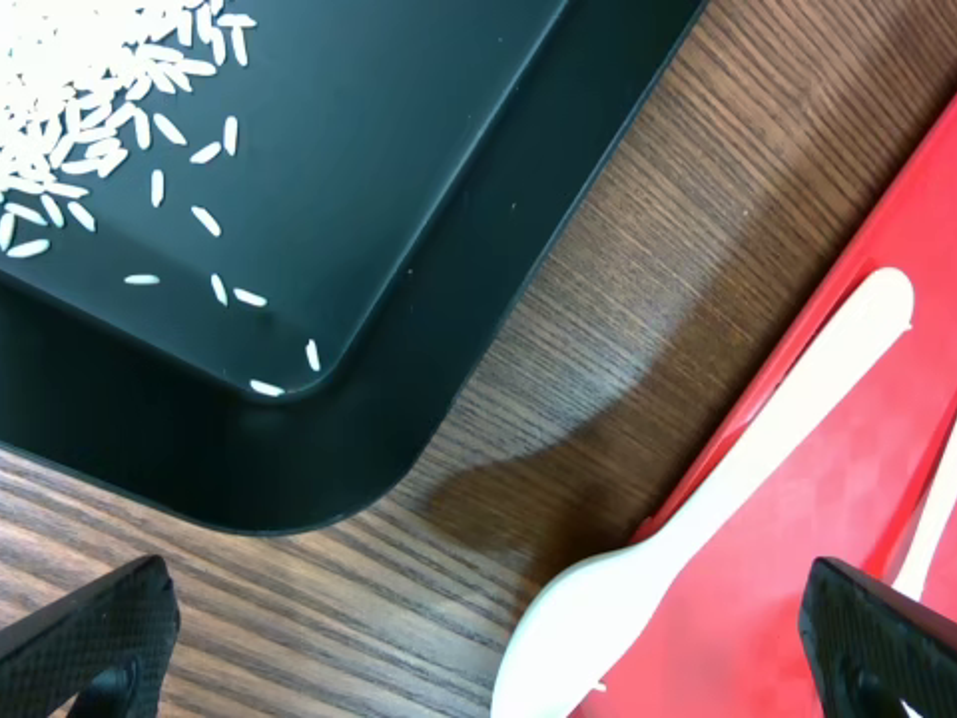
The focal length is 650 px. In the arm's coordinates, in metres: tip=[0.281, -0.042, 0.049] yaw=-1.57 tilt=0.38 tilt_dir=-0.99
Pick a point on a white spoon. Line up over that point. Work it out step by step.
White spoon: at (583, 621)
Spot straight below the gripper: (406, 440)
Offset right in the picture ≈ 0.034 m
Offset up in the picture ≈ -0.037 m
Picture right, in the arm's axes = (cos(yaw), sin(yaw)) = (cos(-1.57), sin(-1.57)) = (0.001, -1.000)
Picture up, in the arm's axes = (-sin(yaw), cos(yaw)) = (1.000, 0.001)
Move = offset right · picture right + offset up · picture up = 0.034 · (0.001, -1.000) + (-0.037) · (1.000, 0.001) = (-0.037, -0.034) m
Goal = tip + move = (0.281, -0.042) + (-0.037, -0.034) = (0.244, -0.076) m
Length of the move = √((-0.037)² + (-0.034)²) = 0.050 m
Lined up to begin with (within 0.02 m)? 0.050 ≥ 0.02, so no
